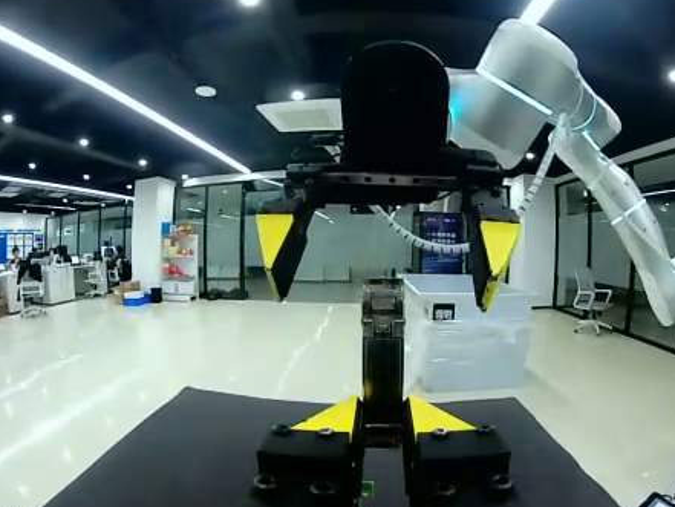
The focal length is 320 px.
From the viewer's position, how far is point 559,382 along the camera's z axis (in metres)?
2.089

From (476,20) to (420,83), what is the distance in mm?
2448

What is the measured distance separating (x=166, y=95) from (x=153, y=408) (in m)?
3.084

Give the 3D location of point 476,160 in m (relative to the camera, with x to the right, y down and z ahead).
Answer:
(0.085, -0.060, 0.183)

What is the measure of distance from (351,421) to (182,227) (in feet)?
21.165

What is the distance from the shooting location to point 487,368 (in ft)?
6.823

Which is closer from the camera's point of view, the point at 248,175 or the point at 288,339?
the point at 288,339

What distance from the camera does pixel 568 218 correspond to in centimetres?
463.6

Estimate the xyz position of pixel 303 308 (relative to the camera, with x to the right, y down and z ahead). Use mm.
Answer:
(-563, 890, 5219)

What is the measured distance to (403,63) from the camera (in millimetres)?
166

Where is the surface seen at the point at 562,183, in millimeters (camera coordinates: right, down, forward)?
(4075, -1409, 4803)

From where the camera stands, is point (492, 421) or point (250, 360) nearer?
point (492, 421)

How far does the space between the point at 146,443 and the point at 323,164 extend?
484 mm

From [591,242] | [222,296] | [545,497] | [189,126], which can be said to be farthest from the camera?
[222,296]

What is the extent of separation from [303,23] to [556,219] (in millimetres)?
5204

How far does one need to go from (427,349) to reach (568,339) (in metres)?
2.641

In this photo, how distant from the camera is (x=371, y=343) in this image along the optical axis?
104 mm

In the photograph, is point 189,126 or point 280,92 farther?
point 189,126

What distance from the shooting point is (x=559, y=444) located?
1.129 ft

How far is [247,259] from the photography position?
5.941m

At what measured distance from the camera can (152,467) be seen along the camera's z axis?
32.0 centimetres

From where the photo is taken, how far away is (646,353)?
2307 mm

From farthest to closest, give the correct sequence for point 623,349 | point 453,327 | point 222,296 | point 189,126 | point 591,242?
point 222,296 → point 591,242 → point 189,126 → point 623,349 → point 453,327
